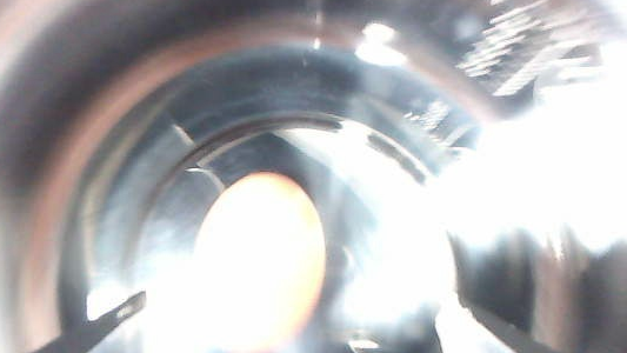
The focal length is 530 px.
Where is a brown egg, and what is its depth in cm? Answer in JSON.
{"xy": [260, 239], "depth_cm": 15.9}
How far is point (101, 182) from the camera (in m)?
0.205
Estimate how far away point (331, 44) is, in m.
0.191
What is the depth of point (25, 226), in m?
0.187
